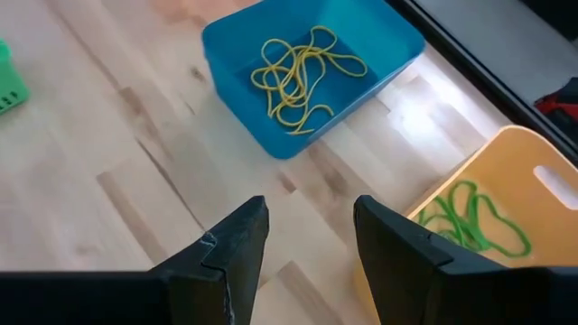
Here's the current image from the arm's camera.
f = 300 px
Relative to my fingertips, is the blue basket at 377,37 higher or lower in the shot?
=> higher
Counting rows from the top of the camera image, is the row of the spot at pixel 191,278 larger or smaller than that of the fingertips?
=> larger
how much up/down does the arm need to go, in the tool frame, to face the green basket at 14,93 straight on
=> 0.023m up
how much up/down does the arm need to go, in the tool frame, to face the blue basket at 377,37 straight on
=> 0.068m up
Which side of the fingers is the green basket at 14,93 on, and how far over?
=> 0.235m left
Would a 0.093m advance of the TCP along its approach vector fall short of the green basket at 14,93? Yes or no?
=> yes
